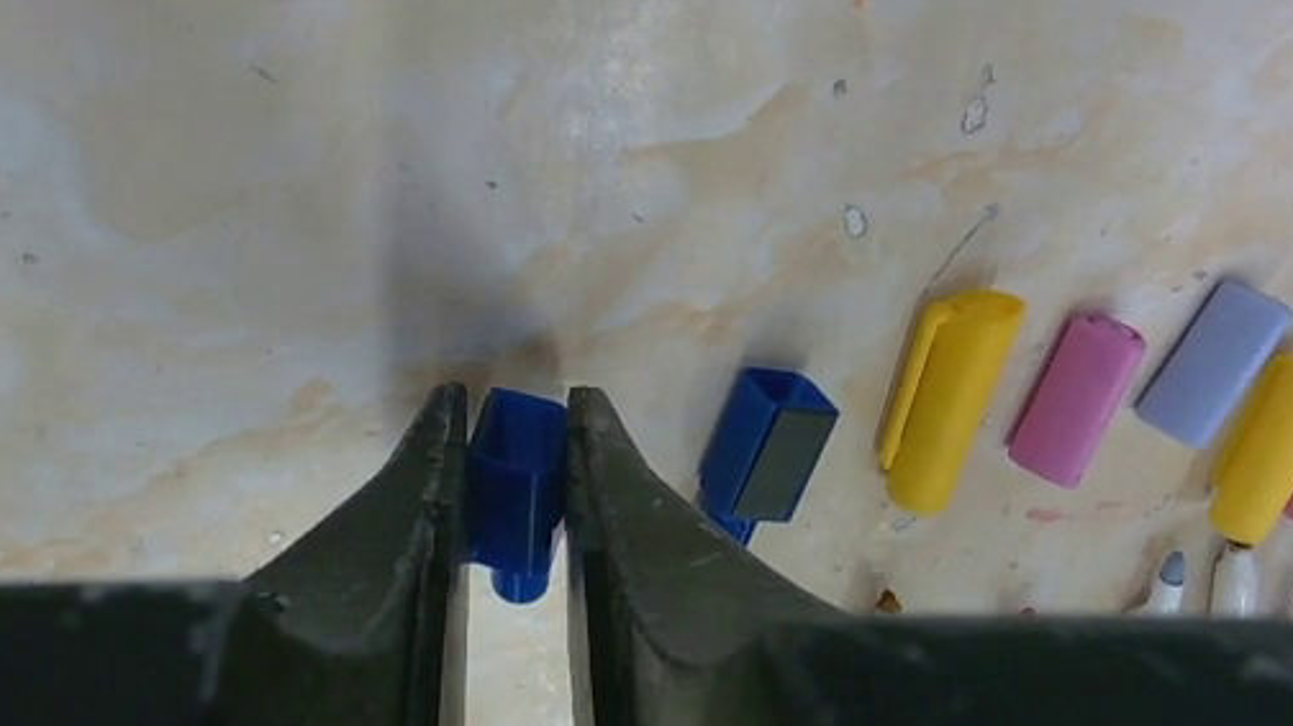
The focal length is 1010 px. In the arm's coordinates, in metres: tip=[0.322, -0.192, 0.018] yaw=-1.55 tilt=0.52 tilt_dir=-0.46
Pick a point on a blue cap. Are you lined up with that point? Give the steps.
Blue cap: at (514, 463)
Spot straight below the gripper: (515, 395)
Offset right in the image ≈ -0.006 m
Offset up in the image ≈ 0.004 m
Image right, in the arm's axes = (cos(yaw), sin(yaw)) = (cos(-1.55), sin(-1.55)) = (0.021, -1.000)
Image up, in the arm's axes = (-sin(yaw), cos(yaw)) = (1.000, 0.021)
Move = offset right × image right + offset up × image up = -0.006 × (0.021, -1.000) + 0.004 × (1.000, 0.021) = (0.004, 0.006) m
Goal = tip + move = (0.322, -0.192) + (0.004, 0.006) = (0.326, -0.186) m
Length of the move = √(0.004² + 0.006²) = 0.007 m
Lined up (within 0.02 m)? 0.007 < 0.02, so yes
